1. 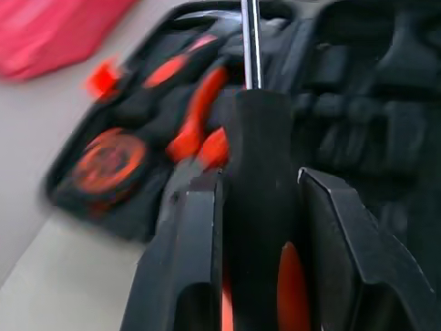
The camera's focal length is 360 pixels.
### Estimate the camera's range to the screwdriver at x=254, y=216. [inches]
around 3.3 inches

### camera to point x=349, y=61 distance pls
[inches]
around 10.2 inches

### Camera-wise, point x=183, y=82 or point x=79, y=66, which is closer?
point x=183, y=82

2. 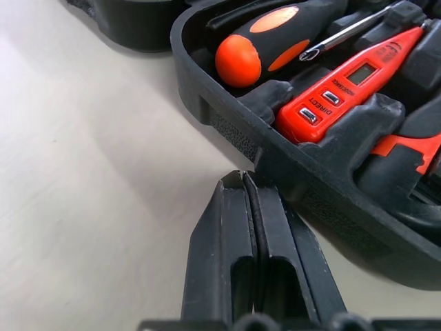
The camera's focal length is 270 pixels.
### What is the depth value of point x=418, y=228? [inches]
around 3.0 inches

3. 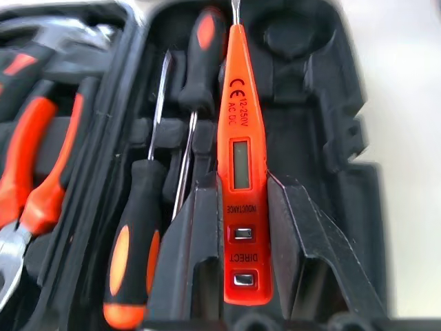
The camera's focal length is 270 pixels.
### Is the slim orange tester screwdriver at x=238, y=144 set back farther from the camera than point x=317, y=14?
no

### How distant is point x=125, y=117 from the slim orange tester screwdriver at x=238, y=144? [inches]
around 3.8 inches

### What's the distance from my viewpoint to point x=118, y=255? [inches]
around 5.2 inches

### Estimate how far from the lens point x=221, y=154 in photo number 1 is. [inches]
around 8.7 inches

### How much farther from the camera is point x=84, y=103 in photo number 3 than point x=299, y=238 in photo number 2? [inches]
3.9 inches

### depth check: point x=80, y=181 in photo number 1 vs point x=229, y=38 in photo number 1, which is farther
point x=229, y=38 in photo number 1

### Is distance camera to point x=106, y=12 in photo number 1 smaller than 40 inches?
yes

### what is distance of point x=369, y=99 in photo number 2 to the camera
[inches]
around 4.1 inches

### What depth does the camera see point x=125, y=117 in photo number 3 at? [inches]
around 6.5 inches

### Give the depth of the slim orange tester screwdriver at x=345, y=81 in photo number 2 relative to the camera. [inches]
around 4.1 inches

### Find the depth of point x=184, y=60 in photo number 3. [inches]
around 7.7 inches

